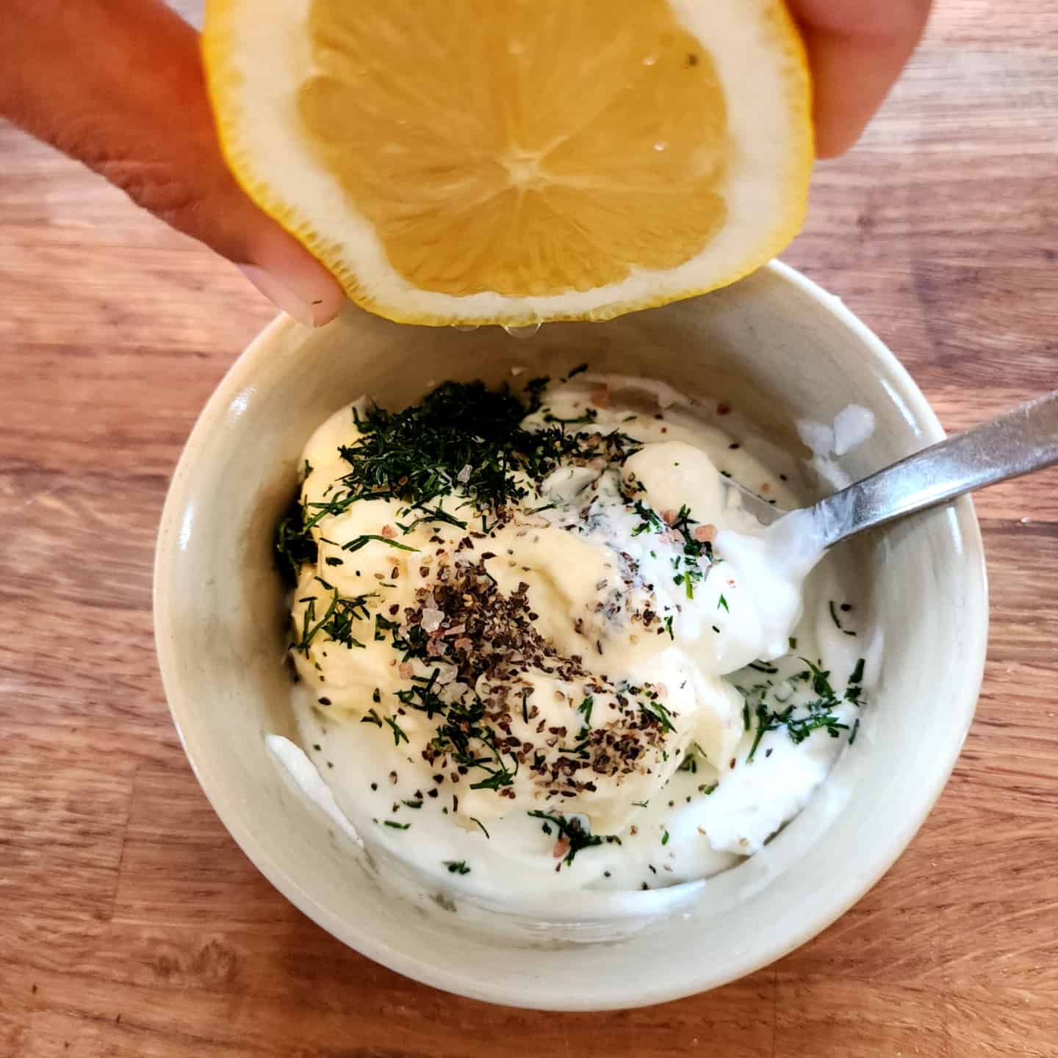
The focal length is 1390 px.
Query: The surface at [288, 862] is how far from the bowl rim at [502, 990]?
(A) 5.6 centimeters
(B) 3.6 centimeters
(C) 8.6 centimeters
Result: (B)
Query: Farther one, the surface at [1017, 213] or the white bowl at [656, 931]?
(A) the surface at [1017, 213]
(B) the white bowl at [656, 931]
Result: (A)
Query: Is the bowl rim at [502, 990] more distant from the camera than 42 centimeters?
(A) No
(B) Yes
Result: (A)
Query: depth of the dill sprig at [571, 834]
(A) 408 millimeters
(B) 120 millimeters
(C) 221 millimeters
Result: (C)
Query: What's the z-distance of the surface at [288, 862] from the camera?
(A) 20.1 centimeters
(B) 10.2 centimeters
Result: (A)
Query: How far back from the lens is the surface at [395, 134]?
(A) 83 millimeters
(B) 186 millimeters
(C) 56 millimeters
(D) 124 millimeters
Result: (B)
